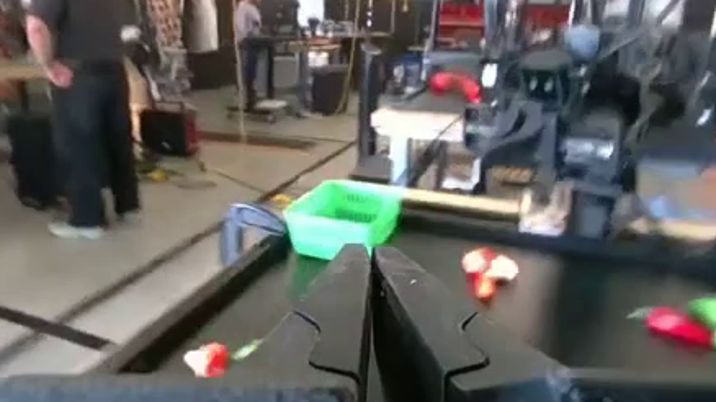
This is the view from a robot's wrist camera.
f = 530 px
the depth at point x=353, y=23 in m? about 4.83 meters
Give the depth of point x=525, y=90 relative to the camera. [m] about 0.59 meters
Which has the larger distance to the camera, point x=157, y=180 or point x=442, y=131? point x=157, y=180
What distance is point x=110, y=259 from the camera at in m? about 2.62 meters
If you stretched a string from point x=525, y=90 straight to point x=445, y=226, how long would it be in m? about 0.23 meters
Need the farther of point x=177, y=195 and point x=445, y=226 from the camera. point x=177, y=195
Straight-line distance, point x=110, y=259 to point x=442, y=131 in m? about 1.83 meters
